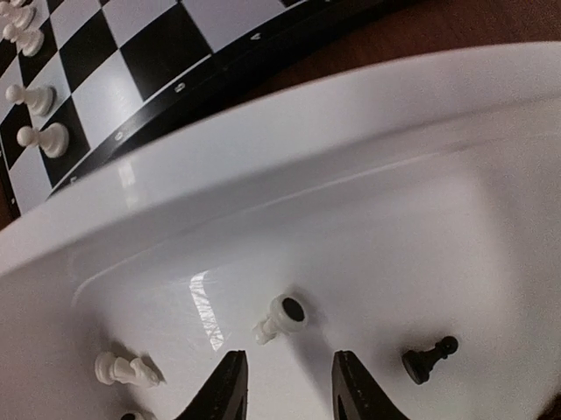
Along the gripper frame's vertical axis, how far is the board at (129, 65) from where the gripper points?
The gripper's vertical error to the board at (129, 65), expressed in its own frame, is 10.0 cm up.

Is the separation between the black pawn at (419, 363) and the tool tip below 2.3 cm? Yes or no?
no

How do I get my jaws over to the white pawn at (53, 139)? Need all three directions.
The end effector reaches the white pawn at (53, 139) with its fingertips after moving 10.2 cm to the left, 7.4 cm up and 4.0 cm forward.

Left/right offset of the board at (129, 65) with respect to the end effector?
Seen from the wrist camera, the board is offset from the fingertips by 6.5 cm to the left.

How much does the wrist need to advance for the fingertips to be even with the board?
Only counting the approach direction, the board is forward of the fingertip plane by 5.2 cm.

